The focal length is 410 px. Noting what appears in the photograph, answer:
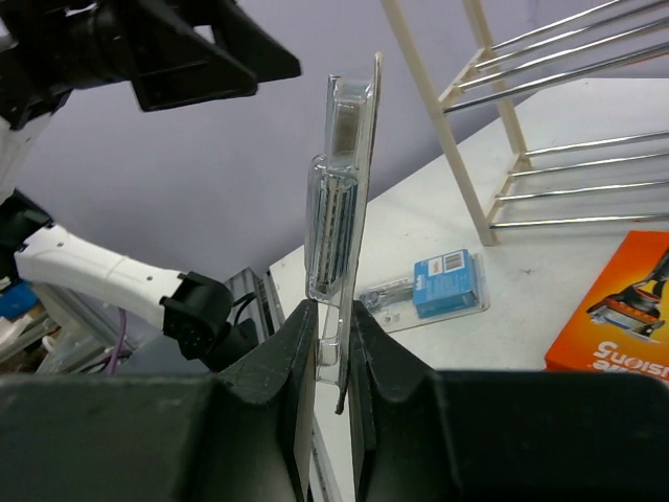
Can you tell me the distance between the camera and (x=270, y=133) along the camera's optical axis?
76.1 cm

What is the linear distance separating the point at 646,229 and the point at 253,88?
1.373ft

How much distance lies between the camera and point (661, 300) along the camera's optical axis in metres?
0.330

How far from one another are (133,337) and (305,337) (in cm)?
82.5

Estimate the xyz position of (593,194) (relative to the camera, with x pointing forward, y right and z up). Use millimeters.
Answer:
(508, 325, 69)

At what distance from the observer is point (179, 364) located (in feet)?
2.219

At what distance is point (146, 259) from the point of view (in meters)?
0.788

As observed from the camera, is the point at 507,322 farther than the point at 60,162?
No

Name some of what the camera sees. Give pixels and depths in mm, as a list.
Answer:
- orange pack (624, 313): 338 mm

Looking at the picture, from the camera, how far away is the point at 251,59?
0.332 metres

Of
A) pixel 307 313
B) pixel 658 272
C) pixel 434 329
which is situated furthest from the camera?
pixel 434 329

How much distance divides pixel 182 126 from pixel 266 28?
21.9cm

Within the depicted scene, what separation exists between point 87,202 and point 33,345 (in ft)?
2.295

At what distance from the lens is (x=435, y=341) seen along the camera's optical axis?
0.450 metres

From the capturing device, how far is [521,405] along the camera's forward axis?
0.032m

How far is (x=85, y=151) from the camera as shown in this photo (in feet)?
2.253

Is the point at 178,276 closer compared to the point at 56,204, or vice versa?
the point at 178,276

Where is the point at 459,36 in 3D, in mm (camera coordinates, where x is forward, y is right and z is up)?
(786, 245, 411)
